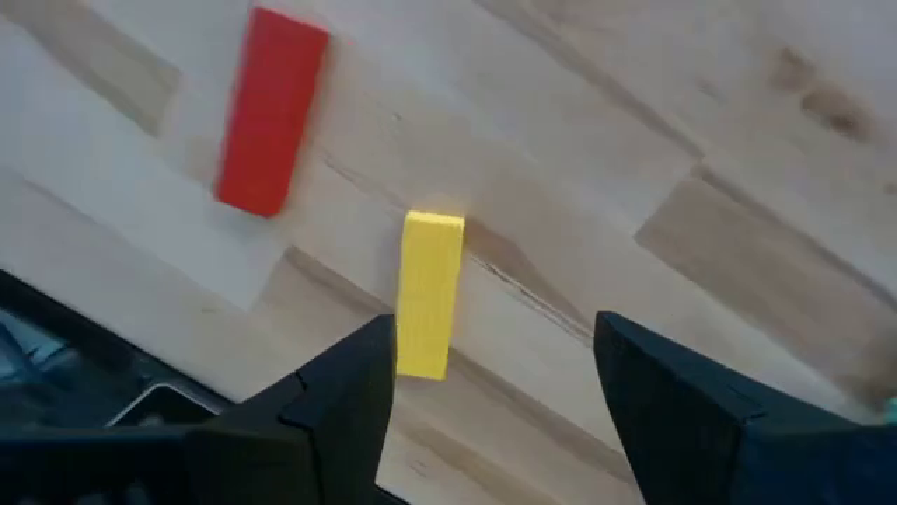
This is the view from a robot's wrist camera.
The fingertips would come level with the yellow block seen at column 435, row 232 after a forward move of 0.082 metres.
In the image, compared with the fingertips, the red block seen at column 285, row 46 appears higher.
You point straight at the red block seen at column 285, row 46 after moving 0.074 metres left and 0.068 metres up.
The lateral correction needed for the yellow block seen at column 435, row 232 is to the left.
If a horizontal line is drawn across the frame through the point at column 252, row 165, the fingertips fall below it.
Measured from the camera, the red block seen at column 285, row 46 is 0.166 metres away.
